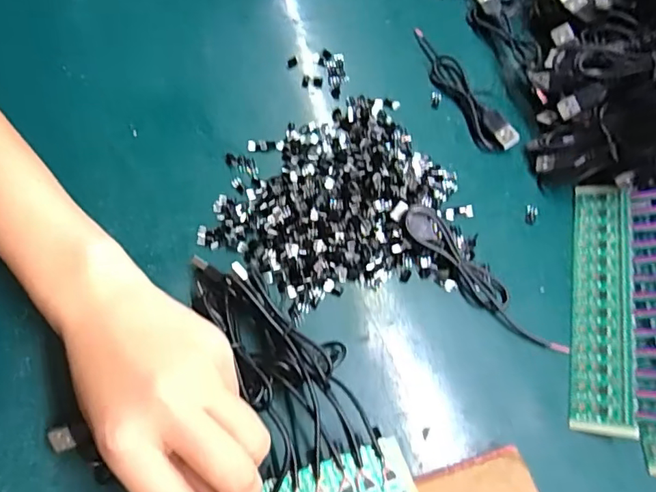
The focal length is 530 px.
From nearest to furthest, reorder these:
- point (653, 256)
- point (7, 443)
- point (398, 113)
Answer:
point (7, 443), point (653, 256), point (398, 113)

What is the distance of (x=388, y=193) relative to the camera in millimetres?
361

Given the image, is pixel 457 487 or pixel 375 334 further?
pixel 375 334

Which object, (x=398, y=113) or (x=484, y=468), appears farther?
(x=398, y=113)

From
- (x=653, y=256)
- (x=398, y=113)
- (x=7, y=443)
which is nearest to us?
(x=7, y=443)

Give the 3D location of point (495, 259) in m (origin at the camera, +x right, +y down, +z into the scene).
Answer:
(0.108, 0.009, 0.359)

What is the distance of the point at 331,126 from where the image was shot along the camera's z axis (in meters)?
0.39

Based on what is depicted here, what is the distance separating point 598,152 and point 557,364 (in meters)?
0.14

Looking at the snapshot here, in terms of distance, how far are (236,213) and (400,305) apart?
12.0 cm

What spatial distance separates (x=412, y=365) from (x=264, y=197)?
0.465 ft

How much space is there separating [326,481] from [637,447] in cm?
18.1

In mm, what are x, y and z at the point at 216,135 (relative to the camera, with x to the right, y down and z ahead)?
(-80, -78, 370)

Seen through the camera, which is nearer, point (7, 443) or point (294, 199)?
point (7, 443)

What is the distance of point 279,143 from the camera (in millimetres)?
375

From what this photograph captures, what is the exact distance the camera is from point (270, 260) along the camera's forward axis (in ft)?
1.09

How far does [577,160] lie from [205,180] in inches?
9.94

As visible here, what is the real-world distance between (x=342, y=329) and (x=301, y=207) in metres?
0.08

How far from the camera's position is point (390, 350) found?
1.064ft

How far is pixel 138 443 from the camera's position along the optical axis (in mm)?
203

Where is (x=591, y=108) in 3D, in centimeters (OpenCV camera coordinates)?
(17.7, -9.3, 38.0)

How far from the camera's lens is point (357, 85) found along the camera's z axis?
410 mm

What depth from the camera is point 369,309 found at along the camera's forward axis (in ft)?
1.09

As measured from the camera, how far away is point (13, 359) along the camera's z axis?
283mm
